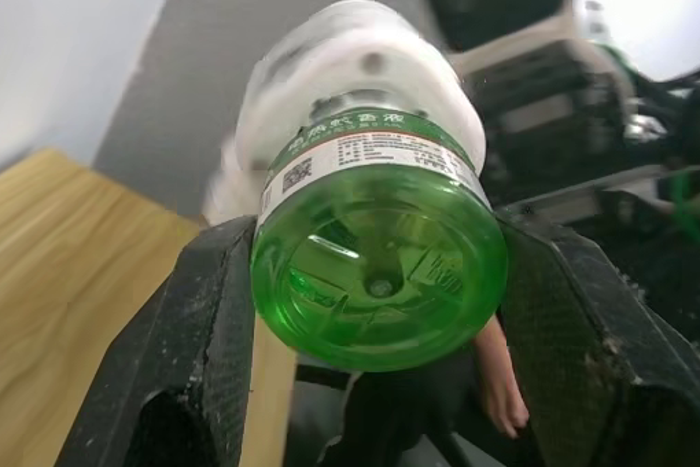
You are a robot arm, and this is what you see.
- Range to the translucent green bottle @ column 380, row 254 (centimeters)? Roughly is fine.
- 9 cm
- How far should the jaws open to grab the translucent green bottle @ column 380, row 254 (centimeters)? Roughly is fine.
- 4 cm
